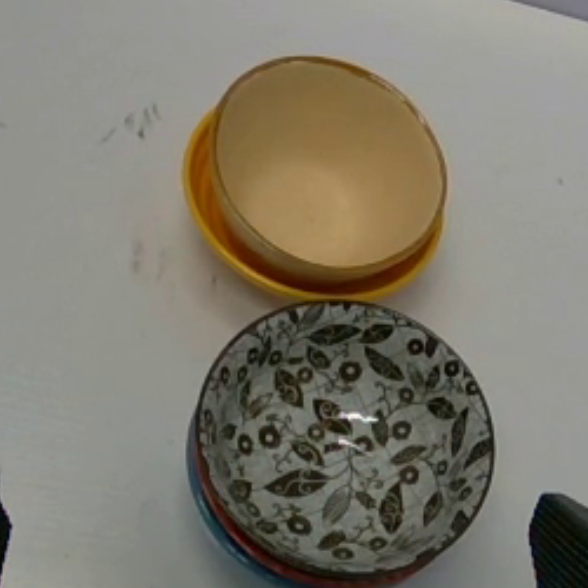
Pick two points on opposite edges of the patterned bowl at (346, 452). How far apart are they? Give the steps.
Physical size ≈ 11.3 cm
Opposite edges: (345, 302), (345, 579)
Apparent size = 579 - 302 = 277 px
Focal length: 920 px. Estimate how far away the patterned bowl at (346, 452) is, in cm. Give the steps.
Depth = focal length * physical size / apparent size = 920 * 11.3 / 277 = 37.5 cm
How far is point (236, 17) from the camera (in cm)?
53.2
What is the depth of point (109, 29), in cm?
50.7
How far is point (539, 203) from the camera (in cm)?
52.6
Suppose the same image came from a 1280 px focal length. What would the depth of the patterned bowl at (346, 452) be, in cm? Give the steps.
Depth = focal length * physical size / apparent size = 1280 * 11.3 / 277 = 52.2 cm
